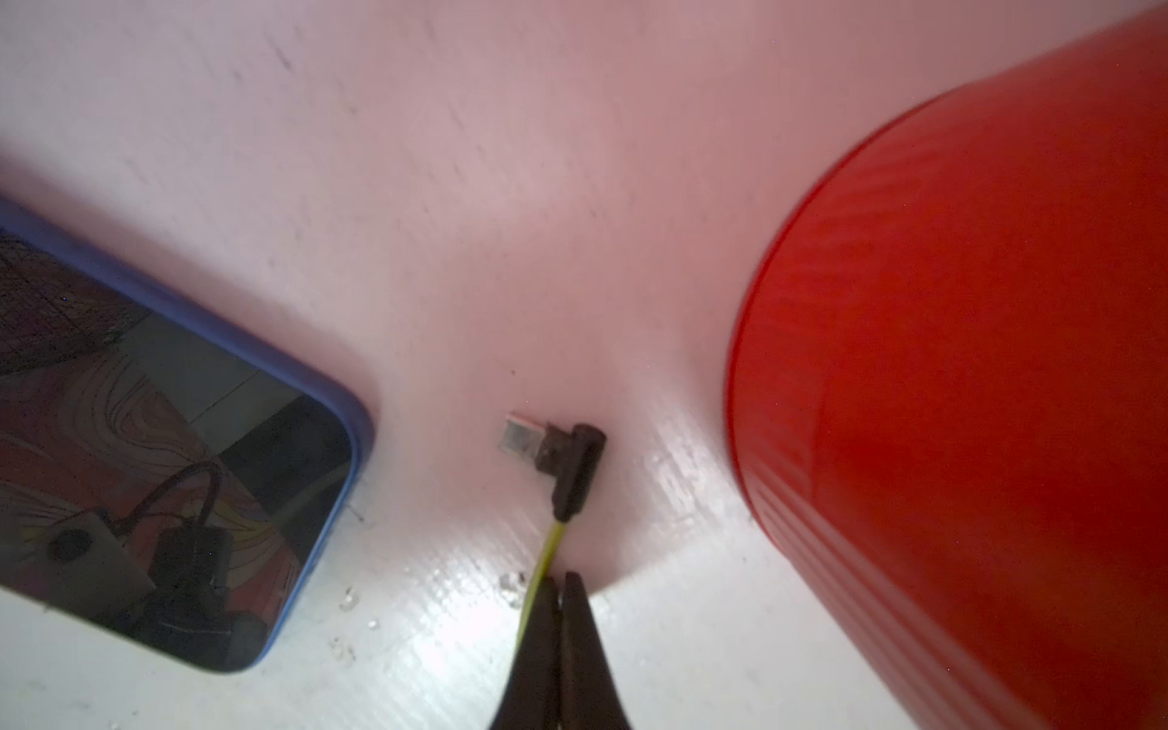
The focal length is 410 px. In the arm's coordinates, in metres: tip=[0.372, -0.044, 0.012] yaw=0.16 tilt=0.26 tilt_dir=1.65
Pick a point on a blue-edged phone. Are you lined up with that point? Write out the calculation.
Blue-edged phone: at (184, 449)
Where the gripper would land: (566, 582)
Gap right in the picture ≈ -0.080 m
Gap up in the picture ≈ 0.035 m
Picture right, in the arm's axes = (cos(yaw), sin(yaw)) = (cos(0.16), sin(0.16)) = (0.987, 0.159)
Picture up, in the arm's axes = (-sin(yaw), cos(yaw)) = (-0.159, 0.987)
Move = gap right * picture right + gap up * picture up = -0.080 * (0.987, 0.159) + 0.035 * (-0.159, 0.987) = (-0.085, 0.022) m
Goal = tip + move = (0.372, -0.044) + (-0.085, 0.022) = (0.287, -0.022) m
Length of the move = sqrt((-0.085)^2 + 0.022^2) = 0.088 m
Lined up (within 0.02 m)? 0.088 >= 0.02, so no
